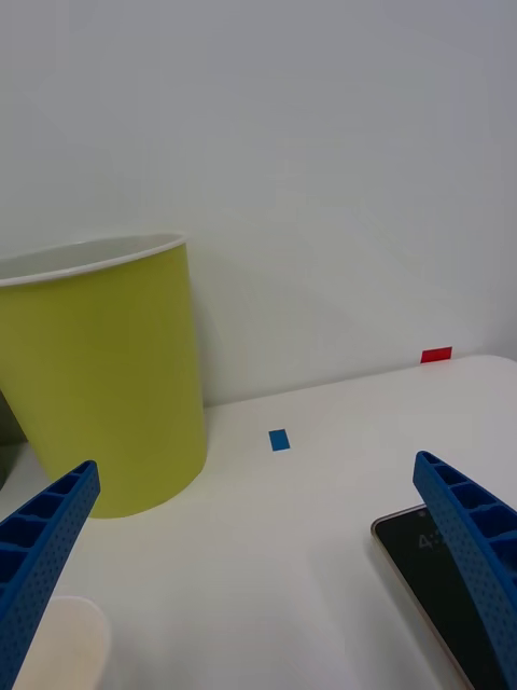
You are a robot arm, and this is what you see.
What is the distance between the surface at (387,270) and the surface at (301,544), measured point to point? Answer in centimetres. 34.0 centimetres
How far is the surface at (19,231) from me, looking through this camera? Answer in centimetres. 44.2 centimetres
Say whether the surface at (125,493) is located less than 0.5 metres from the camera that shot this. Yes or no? yes
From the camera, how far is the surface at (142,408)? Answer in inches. 13.9 inches
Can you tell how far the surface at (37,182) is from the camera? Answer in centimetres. 42.6 centimetres
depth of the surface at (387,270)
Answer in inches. 20.5 inches
